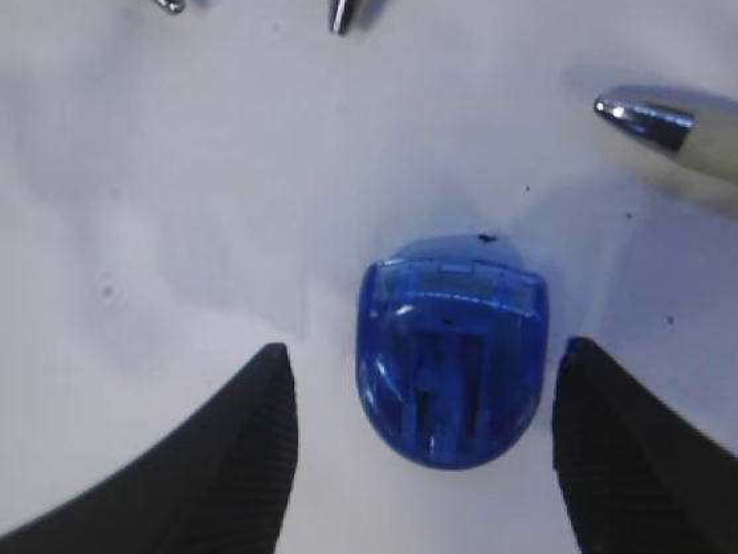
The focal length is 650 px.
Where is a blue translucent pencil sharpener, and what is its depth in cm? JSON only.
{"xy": [452, 341], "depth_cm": 12.4}
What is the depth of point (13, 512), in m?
0.167
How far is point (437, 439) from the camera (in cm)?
12.7
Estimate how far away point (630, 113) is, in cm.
11.8
